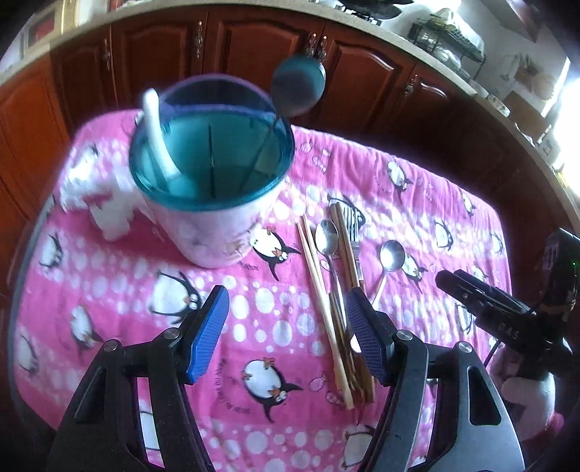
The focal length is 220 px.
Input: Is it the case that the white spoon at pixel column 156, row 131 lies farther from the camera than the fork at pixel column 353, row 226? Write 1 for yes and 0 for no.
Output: 0
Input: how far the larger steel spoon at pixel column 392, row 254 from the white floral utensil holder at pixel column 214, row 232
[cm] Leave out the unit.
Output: 22.6
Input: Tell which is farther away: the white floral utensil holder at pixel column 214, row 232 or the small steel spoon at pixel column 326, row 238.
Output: small steel spoon
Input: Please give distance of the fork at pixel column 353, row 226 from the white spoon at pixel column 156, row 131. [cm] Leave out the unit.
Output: 24.1
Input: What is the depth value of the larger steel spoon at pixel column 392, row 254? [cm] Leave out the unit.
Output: 26.9
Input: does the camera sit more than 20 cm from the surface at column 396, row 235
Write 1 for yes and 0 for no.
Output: 1
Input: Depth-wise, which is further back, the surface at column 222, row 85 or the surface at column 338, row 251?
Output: surface at column 338, row 251
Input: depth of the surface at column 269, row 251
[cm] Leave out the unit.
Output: 23.4
